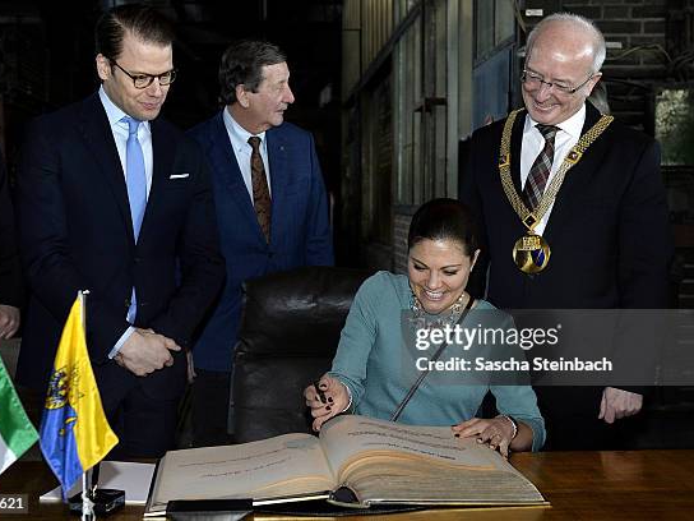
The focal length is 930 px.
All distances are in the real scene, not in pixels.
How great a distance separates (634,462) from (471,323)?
518 millimetres

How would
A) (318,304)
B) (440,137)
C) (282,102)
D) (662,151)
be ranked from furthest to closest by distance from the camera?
(440,137) > (662,151) > (282,102) > (318,304)

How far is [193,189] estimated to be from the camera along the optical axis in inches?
88.6

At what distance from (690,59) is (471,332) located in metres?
2.94

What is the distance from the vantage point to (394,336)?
210 cm

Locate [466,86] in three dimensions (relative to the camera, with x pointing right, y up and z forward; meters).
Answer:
(0.66, 0.96, 5.14)

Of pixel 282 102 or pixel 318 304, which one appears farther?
pixel 282 102

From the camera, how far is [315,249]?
9.81ft

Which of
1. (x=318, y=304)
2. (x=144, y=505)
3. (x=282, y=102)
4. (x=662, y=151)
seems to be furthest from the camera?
(x=662, y=151)

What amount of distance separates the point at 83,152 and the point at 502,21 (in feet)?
8.27

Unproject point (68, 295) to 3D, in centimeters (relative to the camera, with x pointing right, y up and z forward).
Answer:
(-61, -8, 203)

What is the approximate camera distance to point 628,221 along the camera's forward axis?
2.24 meters

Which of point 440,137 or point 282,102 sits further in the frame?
point 440,137

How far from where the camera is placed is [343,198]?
1355 cm

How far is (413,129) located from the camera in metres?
6.85

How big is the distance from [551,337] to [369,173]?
8.37 meters

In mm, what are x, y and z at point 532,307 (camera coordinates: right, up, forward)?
(464, -116, 2331)

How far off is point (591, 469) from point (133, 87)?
4.09ft

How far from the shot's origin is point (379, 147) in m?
9.84

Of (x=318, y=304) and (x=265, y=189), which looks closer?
(x=318, y=304)

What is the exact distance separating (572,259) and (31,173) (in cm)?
128

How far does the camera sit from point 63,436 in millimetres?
1200

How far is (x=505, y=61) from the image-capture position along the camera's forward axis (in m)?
3.92
